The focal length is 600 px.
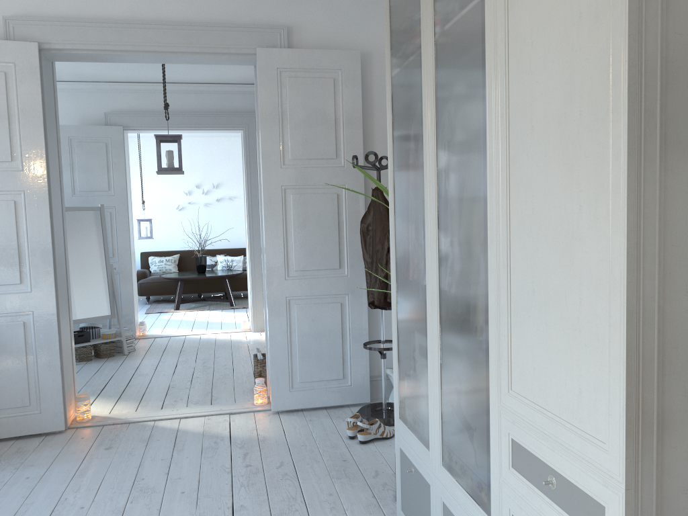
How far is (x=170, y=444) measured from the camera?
3.43m

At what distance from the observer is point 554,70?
3.87 feet

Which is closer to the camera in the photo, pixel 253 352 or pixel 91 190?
pixel 253 352

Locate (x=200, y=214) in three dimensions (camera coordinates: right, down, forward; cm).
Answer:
(-255, -97, 1060)

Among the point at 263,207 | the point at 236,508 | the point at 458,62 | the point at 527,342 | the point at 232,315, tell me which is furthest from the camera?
the point at 232,315

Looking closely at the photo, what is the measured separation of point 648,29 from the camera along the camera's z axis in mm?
965

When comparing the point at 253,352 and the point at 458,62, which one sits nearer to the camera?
the point at 458,62

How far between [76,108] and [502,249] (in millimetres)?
6189

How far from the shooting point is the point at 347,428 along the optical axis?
3.61m

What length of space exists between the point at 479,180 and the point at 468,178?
0.32 ft

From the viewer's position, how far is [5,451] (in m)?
3.41

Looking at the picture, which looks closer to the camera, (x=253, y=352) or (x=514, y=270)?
(x=514, y=270)

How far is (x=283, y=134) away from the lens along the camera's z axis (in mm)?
3800

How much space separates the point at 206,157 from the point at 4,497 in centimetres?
836

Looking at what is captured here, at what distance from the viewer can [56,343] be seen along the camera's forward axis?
362 centimetres

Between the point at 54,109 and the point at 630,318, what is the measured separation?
3778 millimetres

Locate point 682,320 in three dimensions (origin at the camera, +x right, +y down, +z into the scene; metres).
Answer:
(0.58, 0.09, 1.02)

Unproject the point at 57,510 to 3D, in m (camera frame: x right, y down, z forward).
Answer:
(-1.28, 1.08, 2.66)

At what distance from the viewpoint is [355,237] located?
3.93m

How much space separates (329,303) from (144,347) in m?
3.09

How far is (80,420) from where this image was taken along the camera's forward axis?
3.83 meters

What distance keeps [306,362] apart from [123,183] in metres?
3.67

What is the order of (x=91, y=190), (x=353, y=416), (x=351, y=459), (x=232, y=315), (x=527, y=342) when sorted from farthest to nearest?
(x=232, y=315)
(x=91, y=190)
(x=353, y=416)
(x=351, y=459)
(x=527, y=342)
